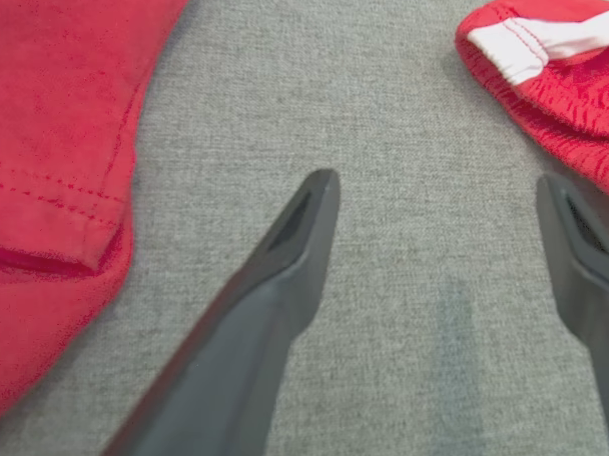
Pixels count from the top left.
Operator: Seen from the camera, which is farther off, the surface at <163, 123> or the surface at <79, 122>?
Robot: the surface at <163, 123>
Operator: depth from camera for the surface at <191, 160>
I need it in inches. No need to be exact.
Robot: around 5 inches
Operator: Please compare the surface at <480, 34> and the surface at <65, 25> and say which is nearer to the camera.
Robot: the surface at <65, 25>
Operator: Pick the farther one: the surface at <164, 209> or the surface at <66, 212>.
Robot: the surface at <164, 209>
